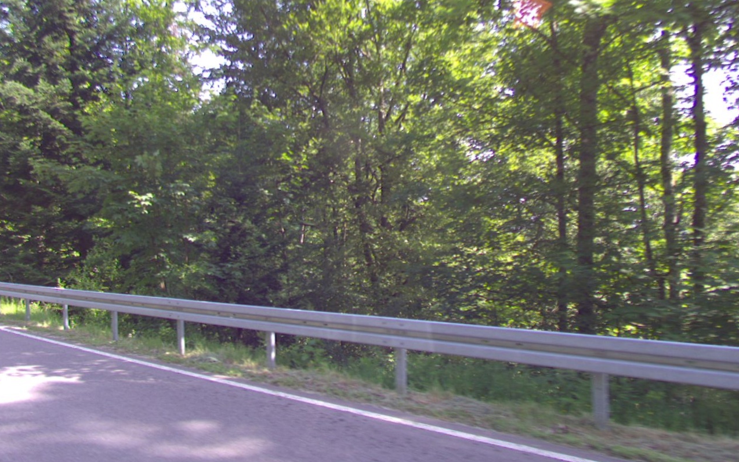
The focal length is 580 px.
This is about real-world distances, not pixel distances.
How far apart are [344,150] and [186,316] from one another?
11150 millimetres

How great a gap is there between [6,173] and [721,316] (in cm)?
2409

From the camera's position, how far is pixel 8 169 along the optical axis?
2142 cm

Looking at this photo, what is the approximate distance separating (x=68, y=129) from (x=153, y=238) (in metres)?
11.9

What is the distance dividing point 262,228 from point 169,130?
352cm

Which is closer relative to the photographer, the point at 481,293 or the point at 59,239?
the point at 481,293

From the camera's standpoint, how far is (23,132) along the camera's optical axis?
79.2 ft

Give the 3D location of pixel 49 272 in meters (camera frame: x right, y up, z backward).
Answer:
(-12.62, -1.58, -21.44)

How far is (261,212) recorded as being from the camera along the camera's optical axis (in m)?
16.8

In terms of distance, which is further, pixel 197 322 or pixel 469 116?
pixel 469 116

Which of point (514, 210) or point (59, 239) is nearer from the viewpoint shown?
point (514, 210)

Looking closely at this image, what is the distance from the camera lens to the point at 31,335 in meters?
10.2

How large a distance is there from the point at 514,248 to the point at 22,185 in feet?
67.1

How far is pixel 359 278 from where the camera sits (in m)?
19.3

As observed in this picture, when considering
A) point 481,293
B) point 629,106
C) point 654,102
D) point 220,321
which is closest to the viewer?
point 220,321

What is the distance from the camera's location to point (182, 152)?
12846 millimetres

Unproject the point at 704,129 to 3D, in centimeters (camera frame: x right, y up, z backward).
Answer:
(497, 148, -940)

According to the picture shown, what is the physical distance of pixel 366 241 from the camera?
72.2ft

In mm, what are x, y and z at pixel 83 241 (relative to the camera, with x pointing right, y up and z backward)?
(-13009, -477, -24946)

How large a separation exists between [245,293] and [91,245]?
12787 mm

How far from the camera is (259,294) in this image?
50.1 feet

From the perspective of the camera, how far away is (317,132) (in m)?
20.4

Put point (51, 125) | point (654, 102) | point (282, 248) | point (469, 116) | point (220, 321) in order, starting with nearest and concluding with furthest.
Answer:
1. point (220, 321)
2. point (654, 102)
3. point (282, 248)
4. point (469, 116)
5. point (51, 125)
